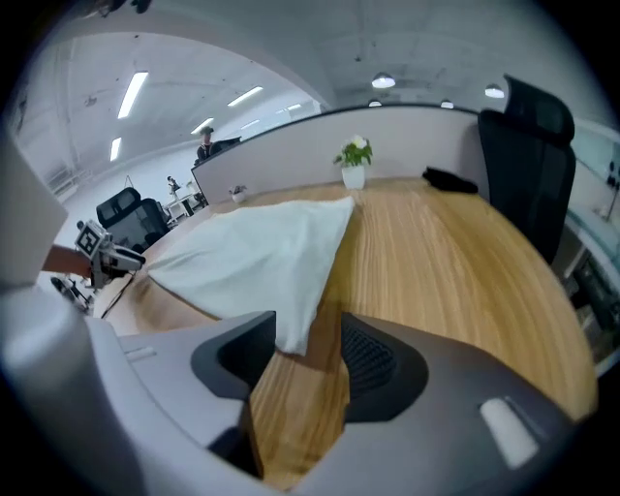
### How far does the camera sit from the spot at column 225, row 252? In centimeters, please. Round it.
25 centimeters

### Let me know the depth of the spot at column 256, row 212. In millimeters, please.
362 millimeters

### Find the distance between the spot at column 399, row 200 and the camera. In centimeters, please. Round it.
31 centimeters

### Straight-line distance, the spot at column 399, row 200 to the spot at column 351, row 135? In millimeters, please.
295 millimeters

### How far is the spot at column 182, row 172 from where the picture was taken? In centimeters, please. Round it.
396 centimeters

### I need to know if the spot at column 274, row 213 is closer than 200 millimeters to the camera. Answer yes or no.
No

